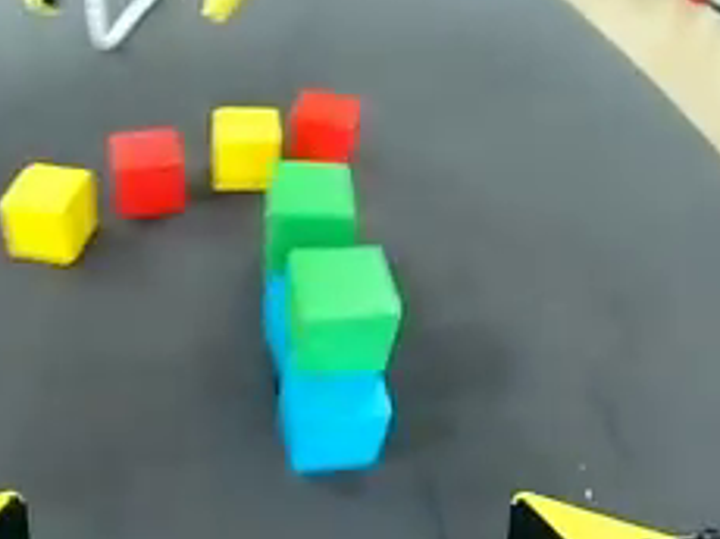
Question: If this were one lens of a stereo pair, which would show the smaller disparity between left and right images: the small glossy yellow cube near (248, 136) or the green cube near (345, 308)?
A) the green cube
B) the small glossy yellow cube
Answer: B) the small glossy yellow cube

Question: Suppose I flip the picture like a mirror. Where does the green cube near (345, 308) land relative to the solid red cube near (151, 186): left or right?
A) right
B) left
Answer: B) left

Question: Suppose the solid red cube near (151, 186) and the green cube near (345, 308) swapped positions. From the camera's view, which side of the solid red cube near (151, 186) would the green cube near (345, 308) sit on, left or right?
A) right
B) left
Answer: B) left

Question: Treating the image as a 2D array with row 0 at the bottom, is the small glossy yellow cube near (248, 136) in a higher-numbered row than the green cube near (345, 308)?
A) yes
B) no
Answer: A) yes

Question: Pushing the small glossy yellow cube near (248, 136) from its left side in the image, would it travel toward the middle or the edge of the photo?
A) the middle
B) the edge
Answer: A) the middle

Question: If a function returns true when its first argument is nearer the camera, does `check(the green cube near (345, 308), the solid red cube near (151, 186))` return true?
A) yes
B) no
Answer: A) yes

